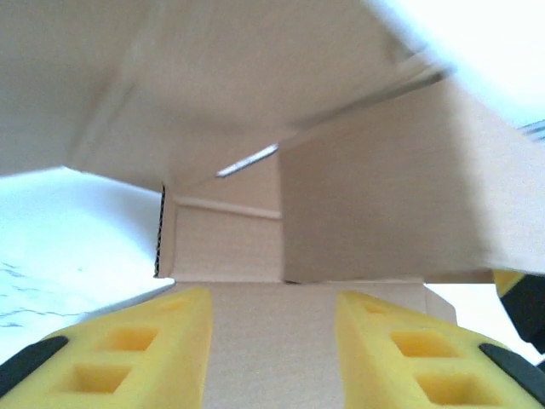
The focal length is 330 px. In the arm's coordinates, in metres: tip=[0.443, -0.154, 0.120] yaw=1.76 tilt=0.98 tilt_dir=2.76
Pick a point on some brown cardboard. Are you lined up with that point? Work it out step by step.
Brown cardboard: at (273, 351)
Spot straight below the gripper: (146, 297)
Error right in the picture ≈ 0.089 m
Error up in the picture ≈ -0.035 m
Picture right, in the arm's axes = (cos(yaw), sin(yaw)) = (cos(1.76), sin(1.76)) = (-0.188, 0.982)
Picture up, in the arm's axes = (-sin(yaw), cos(yaw)) = (-0.982, -0.188)
Move = error right × picture right + error up × picture up = 0.089 × (-0.188, 0.982) + (-0.035) × (-0.982, -0.188) = (0.018, 0.094) m
Goal = tip + move = (0.443, -0.154) + (0.018, 0.094) = (0.461, -0.060) m
Length of the move = √(0.018² + 0.094²) = 0.096 m
Lined up (within 0.02 m)? 0.096 ≥ 0.02, so no
